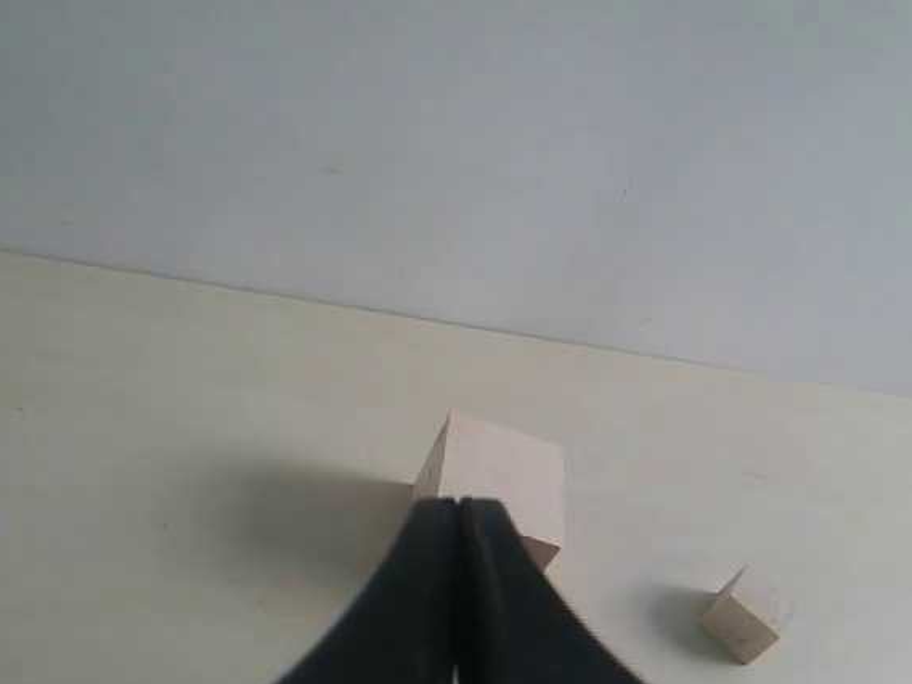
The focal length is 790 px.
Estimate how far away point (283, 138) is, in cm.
55.5
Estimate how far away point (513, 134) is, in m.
0.58
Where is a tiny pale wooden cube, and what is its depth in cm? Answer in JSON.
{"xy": [745, 618], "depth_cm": 53.0}
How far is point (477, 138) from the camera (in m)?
0.58
